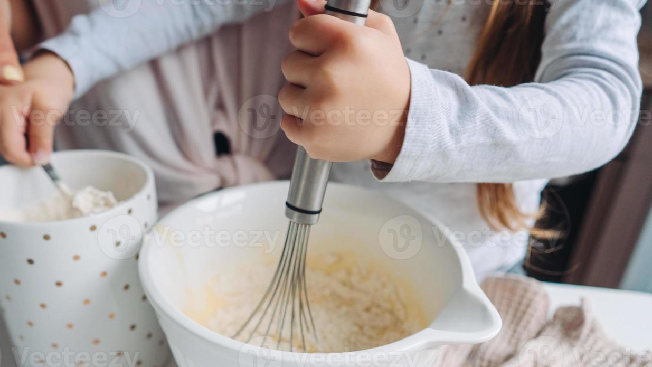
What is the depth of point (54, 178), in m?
0.427
